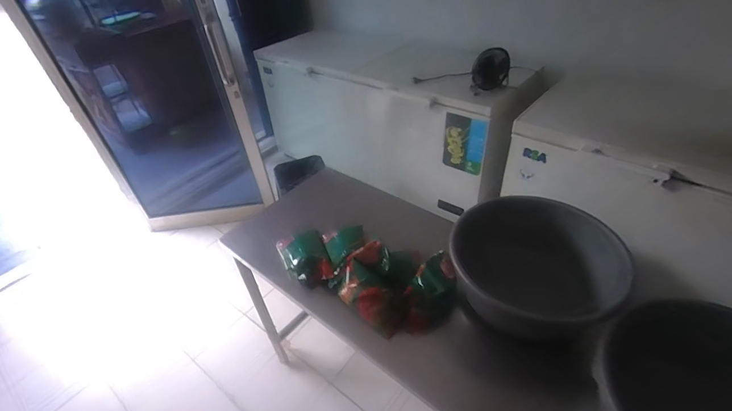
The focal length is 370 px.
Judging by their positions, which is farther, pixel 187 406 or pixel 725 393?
pixel 187 406

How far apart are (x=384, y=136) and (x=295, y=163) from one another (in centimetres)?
66.1

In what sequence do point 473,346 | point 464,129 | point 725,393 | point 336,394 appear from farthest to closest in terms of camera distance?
1. point 464,129
2. point 336,394
3. point 473,346
4. point 725,393

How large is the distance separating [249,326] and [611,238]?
1646 millimetres

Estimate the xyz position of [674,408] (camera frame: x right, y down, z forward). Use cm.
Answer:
(55.2, 36.4, 66.7)

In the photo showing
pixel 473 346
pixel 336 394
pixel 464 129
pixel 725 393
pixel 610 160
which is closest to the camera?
pixel 725 393

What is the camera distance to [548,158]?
152.0 cm

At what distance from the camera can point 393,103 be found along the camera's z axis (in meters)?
2.138

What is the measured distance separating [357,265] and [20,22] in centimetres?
198.4

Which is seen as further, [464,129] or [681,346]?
[464,129]

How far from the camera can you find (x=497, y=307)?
787 mm

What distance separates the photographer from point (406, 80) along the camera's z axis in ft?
6.317

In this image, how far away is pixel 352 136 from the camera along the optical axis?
8.740 feet

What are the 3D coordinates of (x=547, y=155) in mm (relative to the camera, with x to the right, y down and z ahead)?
(737, -202, 1516)

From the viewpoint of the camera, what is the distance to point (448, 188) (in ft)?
6.831

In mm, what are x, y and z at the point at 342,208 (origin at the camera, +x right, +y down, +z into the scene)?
(-81, 9, 1273)

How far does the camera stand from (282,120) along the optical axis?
9.271 ft

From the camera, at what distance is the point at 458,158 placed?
1900mm

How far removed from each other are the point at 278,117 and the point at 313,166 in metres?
1.001

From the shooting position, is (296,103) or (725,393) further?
(296,103)

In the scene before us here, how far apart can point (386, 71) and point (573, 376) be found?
71.76 inches

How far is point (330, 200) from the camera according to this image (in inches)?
50.53

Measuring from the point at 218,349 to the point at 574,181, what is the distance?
1.785m
